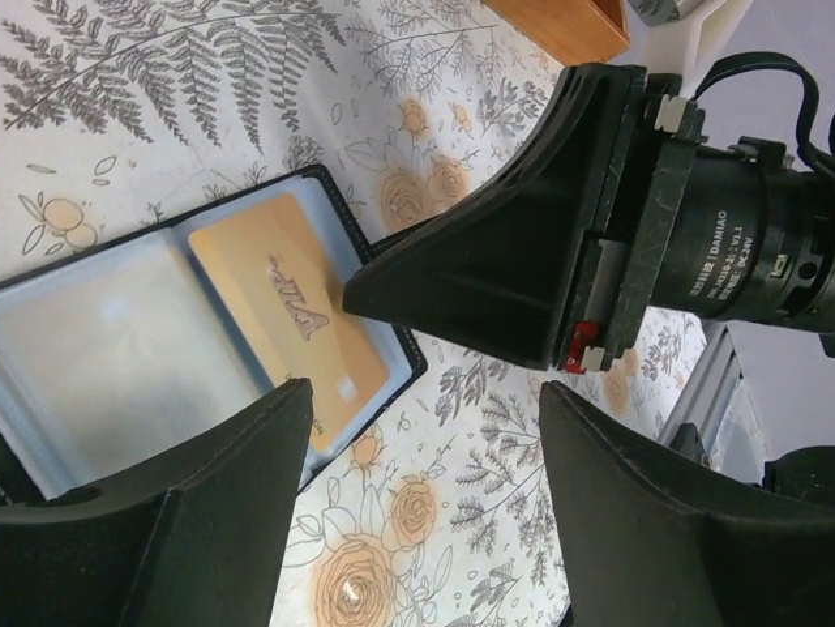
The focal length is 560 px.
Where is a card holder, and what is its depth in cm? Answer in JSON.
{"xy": [38, 355], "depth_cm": 14.6}
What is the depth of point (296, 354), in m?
0.201
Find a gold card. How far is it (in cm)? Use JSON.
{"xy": [260, 254], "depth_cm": 19.9}
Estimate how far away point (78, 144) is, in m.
0.172
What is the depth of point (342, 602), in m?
0.208
